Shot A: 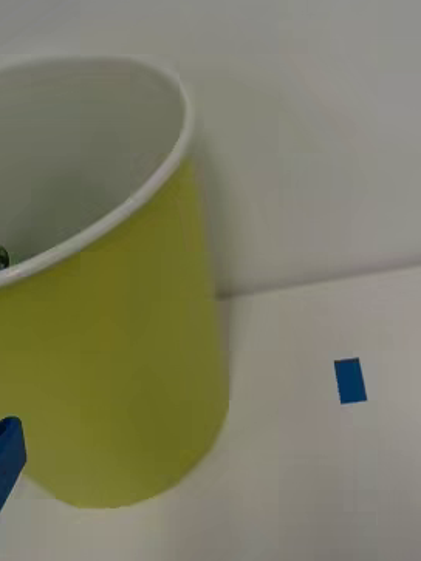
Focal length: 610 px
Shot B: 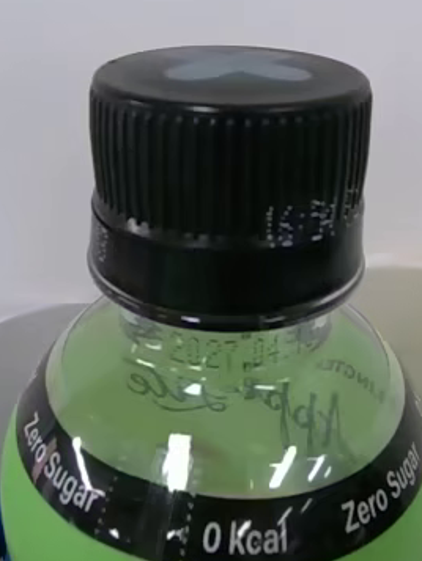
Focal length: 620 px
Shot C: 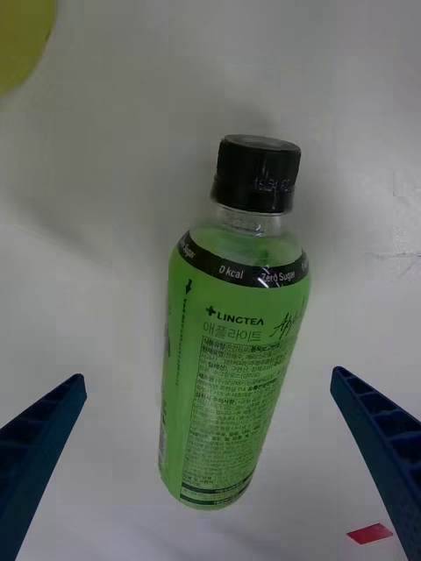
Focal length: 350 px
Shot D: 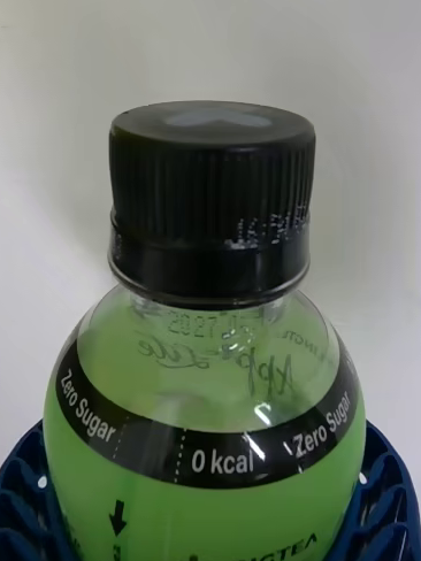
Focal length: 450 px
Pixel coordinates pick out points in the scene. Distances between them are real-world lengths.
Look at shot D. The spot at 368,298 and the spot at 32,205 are 14 centimeters apart.
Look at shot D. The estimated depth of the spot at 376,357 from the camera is 17 centimeters.
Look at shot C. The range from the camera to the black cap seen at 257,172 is 11 centimeters.
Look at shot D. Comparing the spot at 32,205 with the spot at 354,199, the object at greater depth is the spot at 32,205.
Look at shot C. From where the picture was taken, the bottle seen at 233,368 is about 14 centimeters away.
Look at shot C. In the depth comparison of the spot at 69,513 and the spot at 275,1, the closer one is the spot at 275,1.
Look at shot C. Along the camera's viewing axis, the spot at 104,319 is 23 centimeters out.
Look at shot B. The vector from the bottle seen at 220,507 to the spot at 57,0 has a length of 36 centimeters.
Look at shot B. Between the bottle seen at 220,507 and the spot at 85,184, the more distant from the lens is the spot at 85,184.
